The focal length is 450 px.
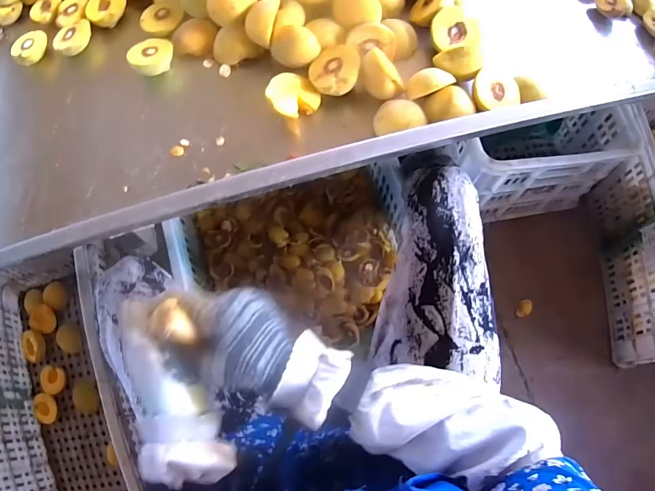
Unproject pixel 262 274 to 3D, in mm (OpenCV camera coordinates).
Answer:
(-106, 48, 732)

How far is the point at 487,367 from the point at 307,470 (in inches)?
8.59

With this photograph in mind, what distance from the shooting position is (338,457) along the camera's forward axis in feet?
1.233

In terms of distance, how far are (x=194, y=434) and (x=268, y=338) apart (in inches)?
3.97

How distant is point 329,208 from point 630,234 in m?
0.596

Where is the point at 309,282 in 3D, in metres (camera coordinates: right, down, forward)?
(-0.028, 0.056, 0.687)

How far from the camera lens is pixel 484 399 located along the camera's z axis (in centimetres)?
33.3

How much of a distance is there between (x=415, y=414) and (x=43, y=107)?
627 mm

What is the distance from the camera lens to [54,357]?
0.796 m

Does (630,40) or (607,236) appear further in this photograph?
(607,236)

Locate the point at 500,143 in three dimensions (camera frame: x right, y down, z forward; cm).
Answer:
(40.1, -23.4, 96.8)

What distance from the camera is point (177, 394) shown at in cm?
33.2

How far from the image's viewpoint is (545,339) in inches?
32.19

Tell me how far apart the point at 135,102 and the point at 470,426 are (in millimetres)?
537

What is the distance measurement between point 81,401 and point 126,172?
1.830 ft

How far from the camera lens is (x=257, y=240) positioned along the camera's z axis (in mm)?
743

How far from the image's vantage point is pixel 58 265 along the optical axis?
82.5 cm

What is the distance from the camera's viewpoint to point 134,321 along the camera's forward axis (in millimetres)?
350

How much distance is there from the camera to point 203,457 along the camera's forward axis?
0.311 metres
